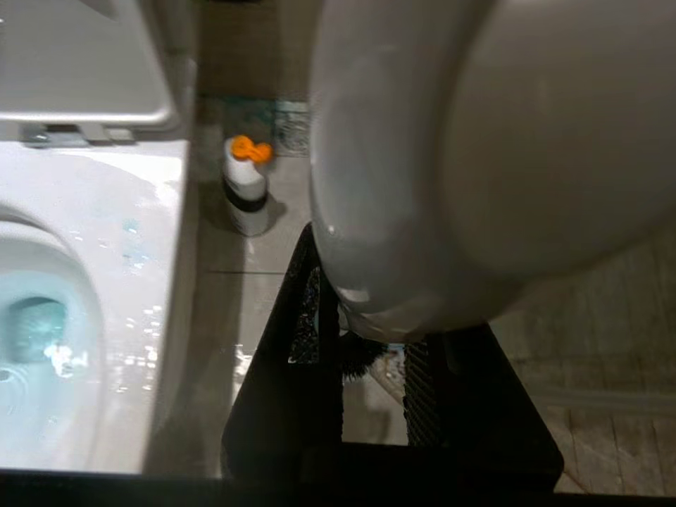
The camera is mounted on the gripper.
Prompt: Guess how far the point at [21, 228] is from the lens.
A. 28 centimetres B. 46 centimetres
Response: B

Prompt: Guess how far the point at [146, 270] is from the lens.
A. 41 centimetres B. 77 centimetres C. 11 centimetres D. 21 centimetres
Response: A

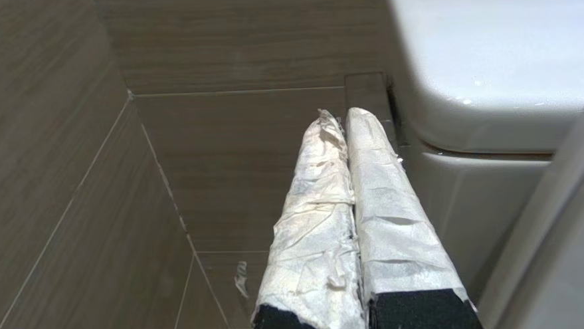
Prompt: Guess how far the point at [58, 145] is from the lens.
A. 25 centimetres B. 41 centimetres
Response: B

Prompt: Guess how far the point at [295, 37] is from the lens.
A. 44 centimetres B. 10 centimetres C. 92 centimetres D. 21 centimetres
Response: A

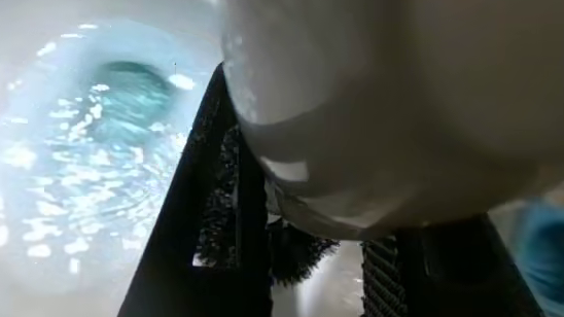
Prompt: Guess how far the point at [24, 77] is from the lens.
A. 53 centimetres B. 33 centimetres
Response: A

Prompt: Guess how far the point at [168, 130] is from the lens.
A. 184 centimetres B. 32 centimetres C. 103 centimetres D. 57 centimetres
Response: D

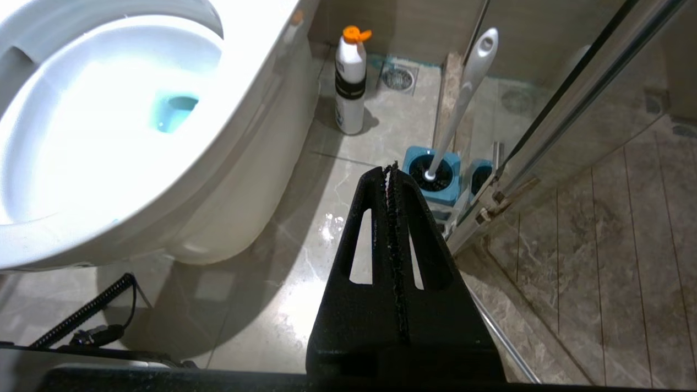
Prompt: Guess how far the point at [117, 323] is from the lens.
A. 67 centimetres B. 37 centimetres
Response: A

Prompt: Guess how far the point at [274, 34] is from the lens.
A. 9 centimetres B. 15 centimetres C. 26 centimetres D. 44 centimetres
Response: D

